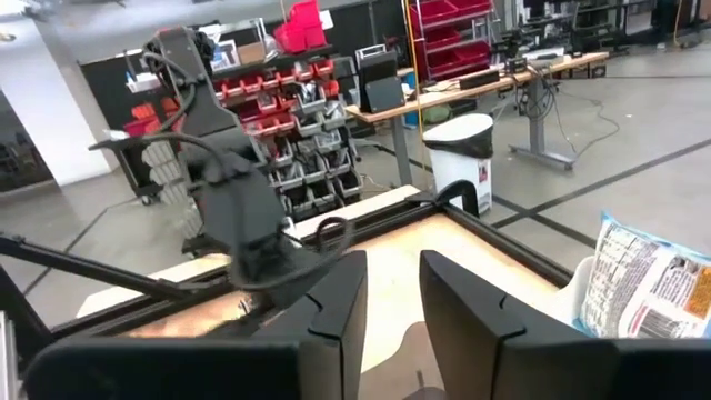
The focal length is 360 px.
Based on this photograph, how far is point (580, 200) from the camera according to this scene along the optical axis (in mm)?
2312

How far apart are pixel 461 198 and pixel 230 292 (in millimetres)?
486

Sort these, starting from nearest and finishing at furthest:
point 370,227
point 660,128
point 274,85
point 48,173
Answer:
point 370,227 → point 274,85 → point 660,128 → point 48,173

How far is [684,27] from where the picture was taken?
4.842 meters

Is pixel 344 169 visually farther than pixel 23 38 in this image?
No

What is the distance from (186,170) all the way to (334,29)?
4308 millimetres

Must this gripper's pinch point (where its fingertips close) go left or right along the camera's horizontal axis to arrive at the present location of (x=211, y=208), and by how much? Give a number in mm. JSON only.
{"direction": "left", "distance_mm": 127}

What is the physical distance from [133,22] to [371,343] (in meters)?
5.072

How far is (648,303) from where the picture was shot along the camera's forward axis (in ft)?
1.012

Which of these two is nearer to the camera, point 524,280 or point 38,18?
point 524,280

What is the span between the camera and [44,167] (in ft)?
14.239

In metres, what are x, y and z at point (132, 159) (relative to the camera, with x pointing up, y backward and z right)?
(0.428, -3.541, -2.231)

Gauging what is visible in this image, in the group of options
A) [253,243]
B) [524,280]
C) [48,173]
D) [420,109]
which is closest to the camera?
[253,243]

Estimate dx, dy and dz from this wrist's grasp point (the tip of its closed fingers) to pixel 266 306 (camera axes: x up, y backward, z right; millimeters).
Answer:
(-79, -228, -96)

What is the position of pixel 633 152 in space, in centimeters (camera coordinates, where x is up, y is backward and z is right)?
(38.5, -274.7, 213.9)

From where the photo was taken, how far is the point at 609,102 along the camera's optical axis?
3.945 metres

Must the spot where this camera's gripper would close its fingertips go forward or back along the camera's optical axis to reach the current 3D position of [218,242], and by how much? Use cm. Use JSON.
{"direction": "forward", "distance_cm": 17.8}

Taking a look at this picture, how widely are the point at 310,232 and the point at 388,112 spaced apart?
68.51 inches

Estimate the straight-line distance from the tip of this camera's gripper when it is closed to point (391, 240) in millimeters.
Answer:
576

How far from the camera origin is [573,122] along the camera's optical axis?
364.0cm

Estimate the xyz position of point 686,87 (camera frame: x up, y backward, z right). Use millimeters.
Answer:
(1244, -3834, 3547)

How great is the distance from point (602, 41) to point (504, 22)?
1604 millimetres

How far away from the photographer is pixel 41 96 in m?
4.139

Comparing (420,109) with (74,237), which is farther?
(74,237)

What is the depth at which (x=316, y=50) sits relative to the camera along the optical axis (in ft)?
7.135

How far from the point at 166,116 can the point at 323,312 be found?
8.929 ft

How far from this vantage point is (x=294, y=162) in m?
2.316
